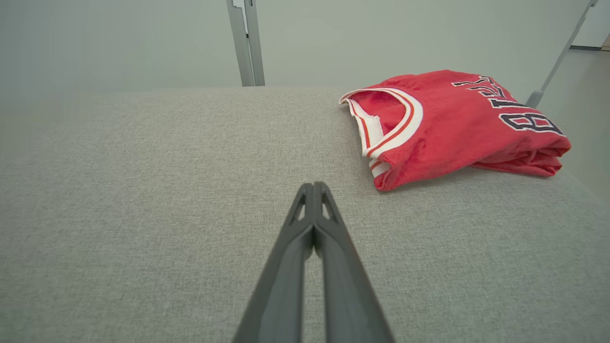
the white-and-red neckline camera range: 8.9 in
the spot at pixel (404, 117) ↔ the dark lettering near (526, 123) distance: 4.8 in
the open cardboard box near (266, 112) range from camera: not visible
viewer distance to the spot at pixel (214, 104): 13.9 in
the spot at pixel (397, 83)-the spot at pixel (554, 284) closer to camera: the spot at pixel (554, 284)
